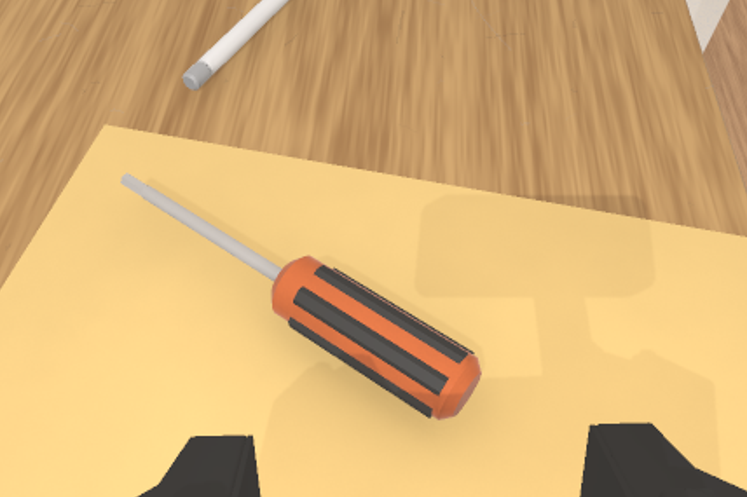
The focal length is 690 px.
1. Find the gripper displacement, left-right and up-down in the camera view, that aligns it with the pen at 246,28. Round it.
Correction is 6 cm to the left and 5 cm up.
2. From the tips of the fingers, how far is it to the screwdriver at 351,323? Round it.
About 9 cm from the screwdriver at 351,323.
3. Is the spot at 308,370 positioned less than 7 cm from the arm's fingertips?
Nope.
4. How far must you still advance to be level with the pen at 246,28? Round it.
23 cm forward.
